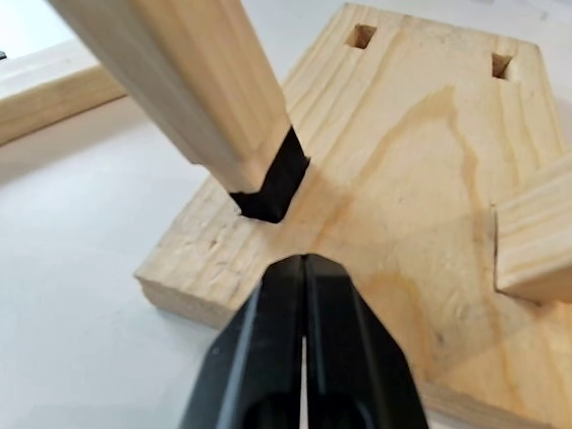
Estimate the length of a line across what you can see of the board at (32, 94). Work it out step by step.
Actual size ≈ 3.5 cm
Edge pixels: (18, 58), (45, 125)
Size in pixels = sqrt((45 - 18)^2 + (125 - 58)^2) = 72 px
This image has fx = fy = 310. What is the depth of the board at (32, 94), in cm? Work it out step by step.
Distance = focal length * actual size / size in pixels = 310 * 3.5 / 72 = 15.1 cm
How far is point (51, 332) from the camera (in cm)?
10.1
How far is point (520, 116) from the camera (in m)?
0.15
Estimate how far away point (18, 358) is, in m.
0.10
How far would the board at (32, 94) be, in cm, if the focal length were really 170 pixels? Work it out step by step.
Distance = focal length * actual size / size in pixels = 170 * 3.5 / 72 = 8.3 cm
